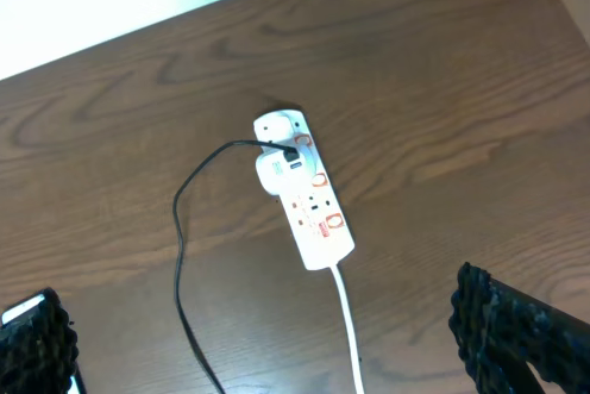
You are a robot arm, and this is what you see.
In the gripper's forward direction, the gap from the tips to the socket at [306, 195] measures 355 mm.
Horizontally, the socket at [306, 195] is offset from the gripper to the right.
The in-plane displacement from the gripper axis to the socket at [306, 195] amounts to 69 mm to the right and 147 mm down.
